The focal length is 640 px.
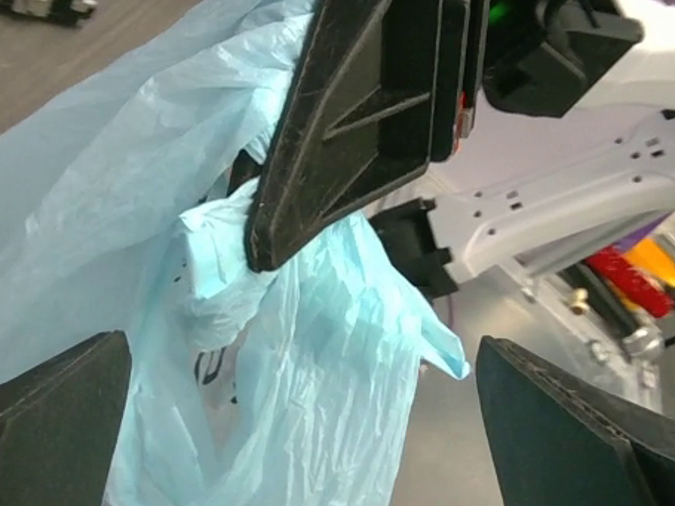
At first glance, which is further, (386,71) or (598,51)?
(598,51)

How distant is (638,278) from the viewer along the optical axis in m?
0.98

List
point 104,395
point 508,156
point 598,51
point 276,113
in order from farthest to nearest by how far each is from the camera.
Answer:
point 508,156 > point 598,51 > point 276,113 > point 104,395

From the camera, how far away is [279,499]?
176 millimetres

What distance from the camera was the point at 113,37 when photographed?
618 millimetres

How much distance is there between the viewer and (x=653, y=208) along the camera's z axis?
1.579 feet

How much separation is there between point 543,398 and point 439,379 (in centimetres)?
59.4

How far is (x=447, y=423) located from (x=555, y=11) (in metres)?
0.47

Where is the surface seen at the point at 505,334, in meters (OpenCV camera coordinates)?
(0.207, 0.101, 0.801)

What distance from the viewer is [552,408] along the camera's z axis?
0.10 metres

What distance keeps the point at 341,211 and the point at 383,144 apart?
0.04 metres

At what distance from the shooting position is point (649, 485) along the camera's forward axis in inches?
2.86

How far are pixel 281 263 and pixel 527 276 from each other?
77.1cm

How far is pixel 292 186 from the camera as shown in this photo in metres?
0.15

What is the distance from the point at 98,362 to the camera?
124 millimetres

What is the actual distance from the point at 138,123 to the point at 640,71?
272 millimetres

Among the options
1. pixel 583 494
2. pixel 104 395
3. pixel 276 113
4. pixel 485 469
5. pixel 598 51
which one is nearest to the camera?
pixel 583 494

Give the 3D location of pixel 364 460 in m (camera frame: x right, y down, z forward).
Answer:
(0.007, 0.060, 0.183)

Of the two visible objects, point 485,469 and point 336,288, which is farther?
point 485,469

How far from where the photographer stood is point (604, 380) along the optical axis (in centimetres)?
90.5

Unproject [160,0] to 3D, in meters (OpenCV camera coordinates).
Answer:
(-0.192, -0.273, 0.690)

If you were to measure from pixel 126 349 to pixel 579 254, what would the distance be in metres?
0.79

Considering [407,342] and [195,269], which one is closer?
[195,269]
